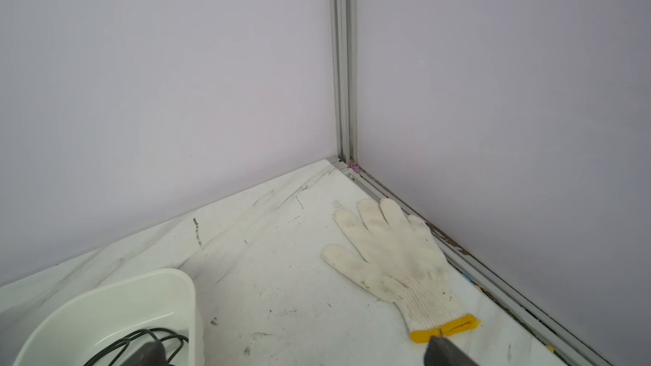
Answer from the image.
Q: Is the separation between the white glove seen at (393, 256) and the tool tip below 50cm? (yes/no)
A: yes
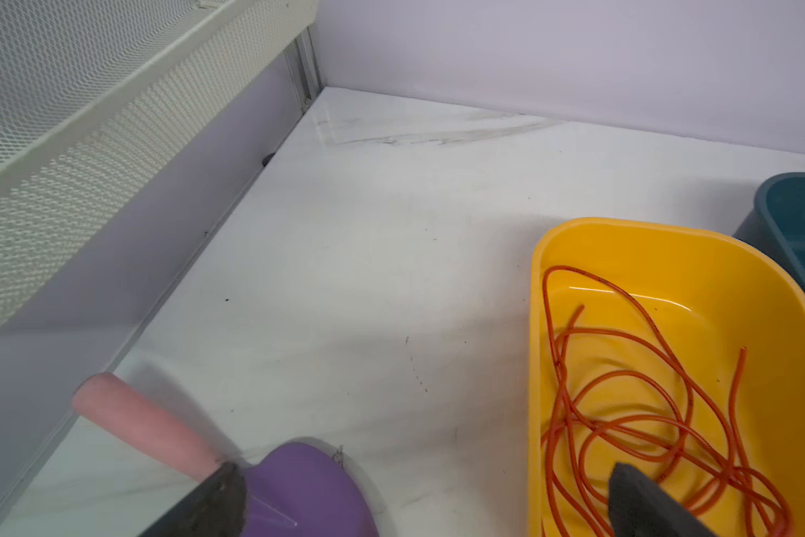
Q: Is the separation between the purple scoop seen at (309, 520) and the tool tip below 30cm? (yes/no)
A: yes
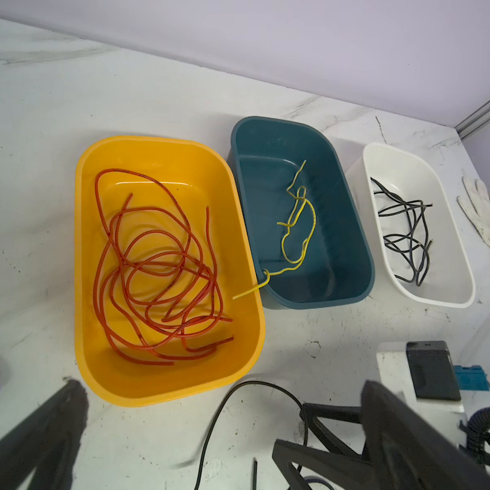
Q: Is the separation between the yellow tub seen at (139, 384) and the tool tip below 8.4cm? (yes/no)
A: no
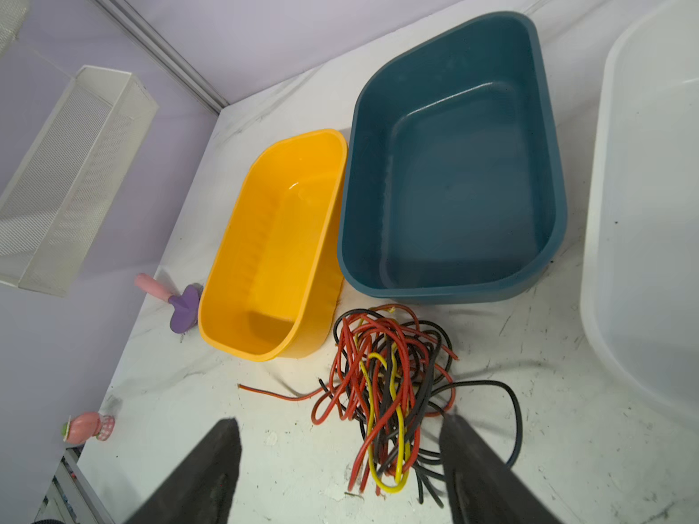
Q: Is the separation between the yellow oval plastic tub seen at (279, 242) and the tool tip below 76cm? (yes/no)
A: yes
